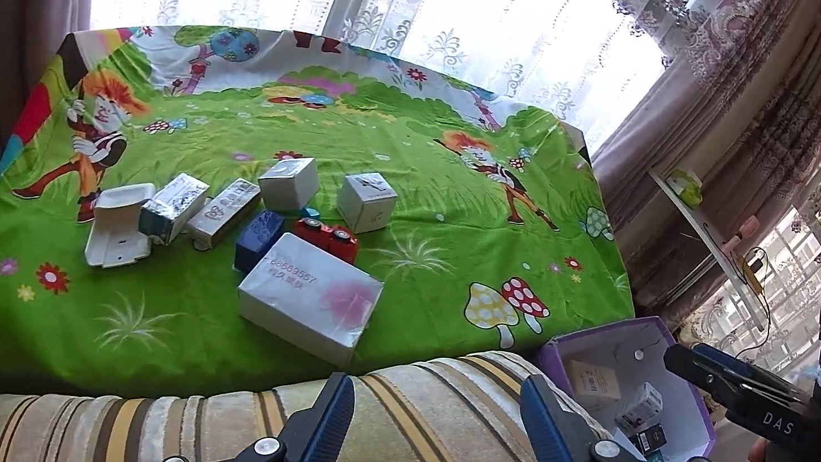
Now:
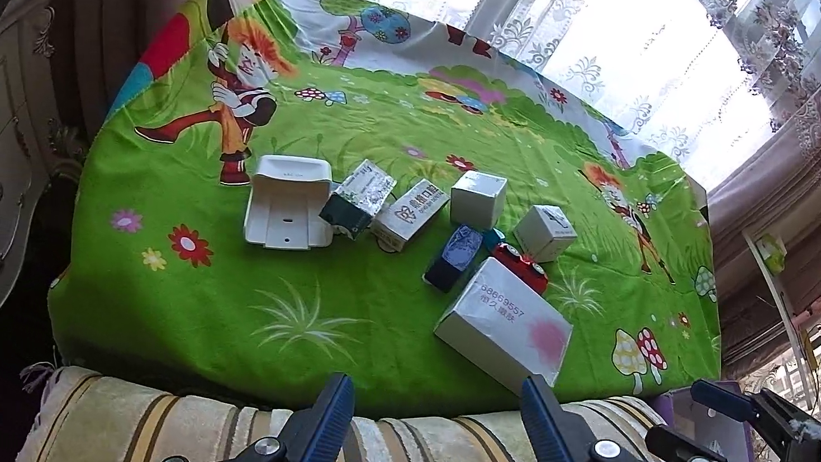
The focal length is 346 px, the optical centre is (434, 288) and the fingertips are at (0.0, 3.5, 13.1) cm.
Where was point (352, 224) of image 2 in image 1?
[160, 231]
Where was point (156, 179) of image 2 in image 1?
[27, 230]
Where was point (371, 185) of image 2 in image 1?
[180, 194]
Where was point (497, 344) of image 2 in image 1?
[284, 313]
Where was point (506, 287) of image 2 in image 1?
[299, 257]
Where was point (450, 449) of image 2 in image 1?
[224, 414]
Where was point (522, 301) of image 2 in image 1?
[317, 267]
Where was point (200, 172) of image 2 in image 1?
[61, 217]
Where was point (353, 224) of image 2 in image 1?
[161, 231]
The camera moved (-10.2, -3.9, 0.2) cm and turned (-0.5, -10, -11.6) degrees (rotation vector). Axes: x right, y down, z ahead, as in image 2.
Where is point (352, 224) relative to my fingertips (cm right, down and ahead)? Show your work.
Same point in image 1: (160, 231)
Lens distortion: too large to triangulate
Estimated depth ≈ 22.8 cm
Right of the camera ≈ -5.6 cm
Down from the camera ≈ -4.4 cm
Offset = (right, down, depth) − fingertips = (-5.6, -4.4, 22.8) − (0.0, 3.5, 13.1) = (-5.6, -7.9, 9.7) cm
If I closed now, would that point be between the fingertips? no
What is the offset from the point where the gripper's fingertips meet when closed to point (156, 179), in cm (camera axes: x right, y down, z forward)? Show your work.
Same point in image 1: (27, 230)
Lens distortion: too large to triangulate
Estimated depth ≈ 17.6 cm
Right of the camera ≈ -19.7 cm
Down from the camera ≈ -7.7 cm
Offset = (right, down, depth) − fingertips = (-19.7, -7.7, 17.6) − (0.0, 3.5, 13.1) = (-19.7, -11.2, 4.5) cm
If I closed now, would that point be between the fingertips? no
